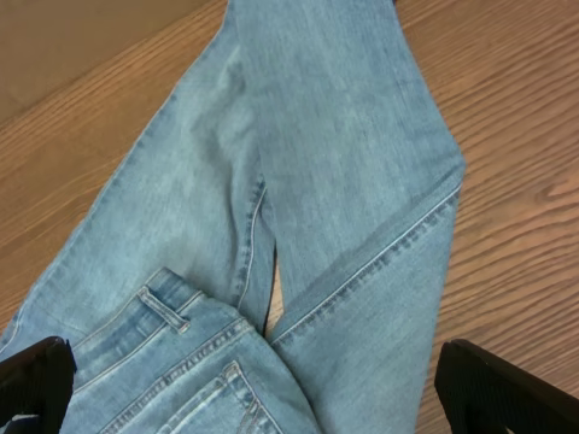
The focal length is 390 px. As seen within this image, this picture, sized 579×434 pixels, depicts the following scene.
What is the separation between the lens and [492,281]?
331 mm

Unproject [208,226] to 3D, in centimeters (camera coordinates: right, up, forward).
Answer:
(-8.1, -0.9, 38.0)

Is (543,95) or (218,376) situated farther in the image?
(543,95)

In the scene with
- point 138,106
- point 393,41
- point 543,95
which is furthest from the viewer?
point 138,106

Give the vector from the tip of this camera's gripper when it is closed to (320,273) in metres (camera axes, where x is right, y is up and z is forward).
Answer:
(0.035, -0.015, 0.257)

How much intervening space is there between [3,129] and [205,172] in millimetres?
285

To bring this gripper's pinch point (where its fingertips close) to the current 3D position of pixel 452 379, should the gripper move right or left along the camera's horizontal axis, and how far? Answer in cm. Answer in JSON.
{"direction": "right", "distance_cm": 4.6}

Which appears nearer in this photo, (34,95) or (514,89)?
(514,89)

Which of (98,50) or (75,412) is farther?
(98,50)

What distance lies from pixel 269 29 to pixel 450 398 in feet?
1.40

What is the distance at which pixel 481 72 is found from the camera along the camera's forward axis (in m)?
0.38

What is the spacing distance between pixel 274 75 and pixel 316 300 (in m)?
0.24

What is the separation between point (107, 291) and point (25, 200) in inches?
6.24

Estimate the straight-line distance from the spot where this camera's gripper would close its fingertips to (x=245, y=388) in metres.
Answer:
0.26

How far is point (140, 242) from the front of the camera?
385mm

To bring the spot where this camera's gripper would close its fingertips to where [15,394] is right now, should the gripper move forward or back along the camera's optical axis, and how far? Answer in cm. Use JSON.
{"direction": "back", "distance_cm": 2.6}

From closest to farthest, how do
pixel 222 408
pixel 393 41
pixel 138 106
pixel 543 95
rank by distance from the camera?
pixel 222 408 < pixel 543 95 < pixel 393 41 < pixel 138 106

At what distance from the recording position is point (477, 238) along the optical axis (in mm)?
342

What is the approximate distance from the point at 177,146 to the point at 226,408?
10.26 inches

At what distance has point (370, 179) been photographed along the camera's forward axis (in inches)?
14.52

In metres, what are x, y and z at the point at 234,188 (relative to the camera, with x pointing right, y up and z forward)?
(-0.055, 0.028, 0.387)

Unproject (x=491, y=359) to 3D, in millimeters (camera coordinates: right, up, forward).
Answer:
(40, -29, 82)

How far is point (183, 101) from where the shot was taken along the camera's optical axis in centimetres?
42.5

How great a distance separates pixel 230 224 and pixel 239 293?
2.62 inches

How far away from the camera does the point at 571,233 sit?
333 mm

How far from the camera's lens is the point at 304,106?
400 millimetres

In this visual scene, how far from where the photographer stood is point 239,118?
40.8 cm
